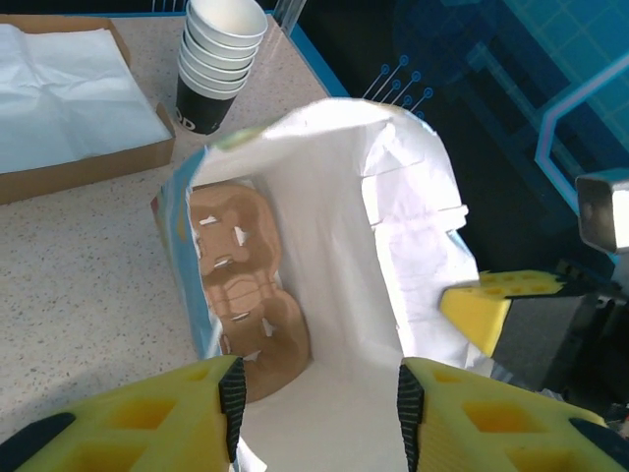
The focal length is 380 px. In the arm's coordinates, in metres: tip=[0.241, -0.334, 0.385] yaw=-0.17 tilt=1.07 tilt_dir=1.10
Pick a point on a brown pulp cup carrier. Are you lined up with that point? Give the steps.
Brown pulp cup carrier: pixel (265, 331)
Where the gripper would land if lowered vertically: (147, 434)
Gap right in the picture: about 0.087 m
Gap up in the picture: about 0.095 m
Picture right, in the arm's axes = (cos(yaw), sin(yaw)) = (cos(-0.17), sin(-0.17)) = (0.986, -0.169)
Picture up, in the arm's axes = (-sin(yaw), cos(yaw)) = (0.169, 0.986)
Move = gap right * picture right + gap up * picture up = 0.087 * (0.986, -0.169) + 0.095 * (0.169, 0.986) = (0.102, 0.079) m
Goal = tip + move = (0.241, -0.334) + (0.102, 0.079) = (0.343, -0.255) m
Distance to move = sqrt(0.102^2 + 0.079^2) = 0.129 m
Lined up (within 0.02 m)? 0.129 >= 0.02, so no
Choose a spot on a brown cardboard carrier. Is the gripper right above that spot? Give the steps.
Brown cardboard carrier: pixel (25, 184)
Where the gripper would land if lowered vertically: (147, 434)
Gap right in the picture: about -0.175 m
Gap up in the picture: about 0.229 m
Picture right, in the arm's axes = (cos(yaw), sin(yaw)) = (cos(-0.17), sin(-0.17)) = (0.986, -0.169)
Picture up, in the arm's axes = (-sin(yaw), cos(yaw)) = (0.169, 0.986)
Move = gap right * picture right + gap up * picture up = -0.175 * (0.986, -0.169) + 0.229 * (0.169, 0.986) = (-0.134, 0.255) m
Goal = tip + move = (0.241, -0.334) + (-0.134, 0.255) = (0.107, -0.079) m
Distance to move = sqrt((-0.134)^2 + 0.255^2) = 0.288 m
Lined up (within 0.02 m)? 0.288 >= 0.02, so no
